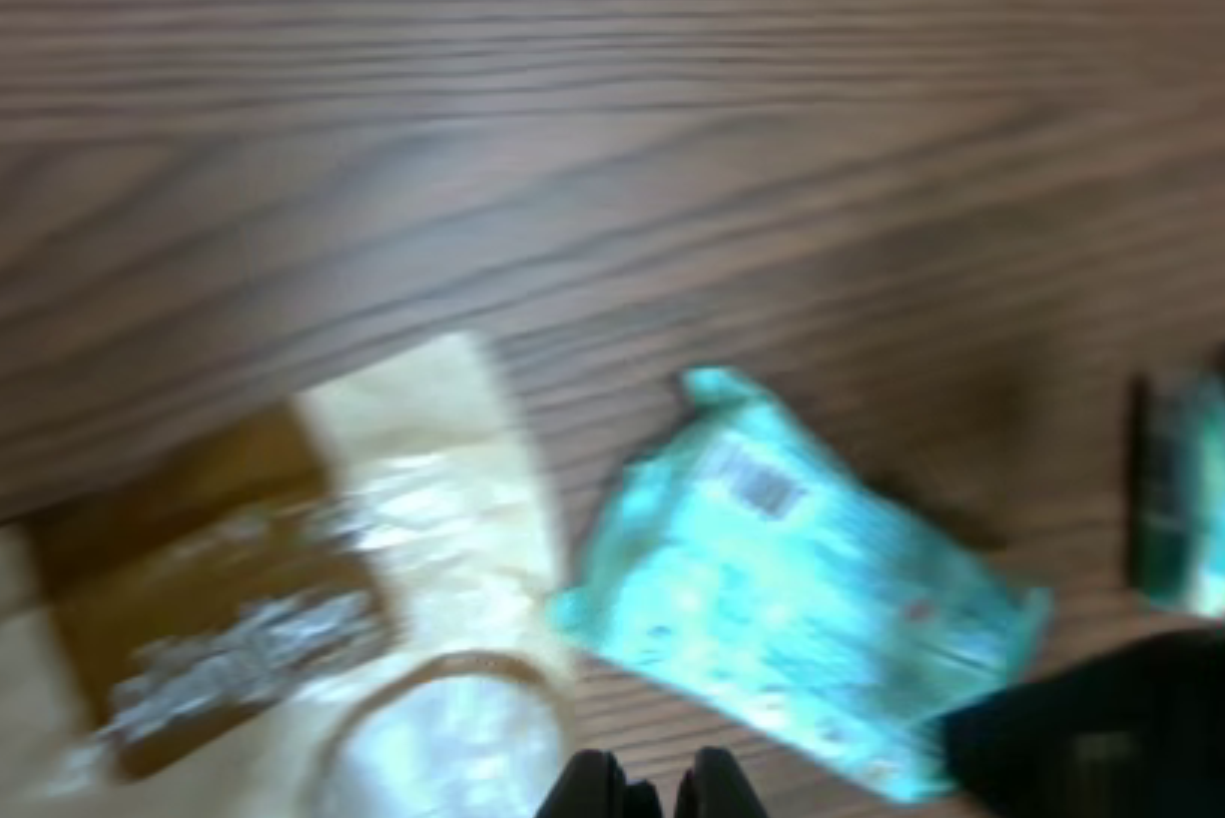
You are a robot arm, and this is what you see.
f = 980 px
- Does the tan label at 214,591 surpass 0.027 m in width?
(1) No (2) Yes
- 2
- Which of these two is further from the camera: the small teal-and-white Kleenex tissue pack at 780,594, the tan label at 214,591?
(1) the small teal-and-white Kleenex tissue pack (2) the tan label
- 1
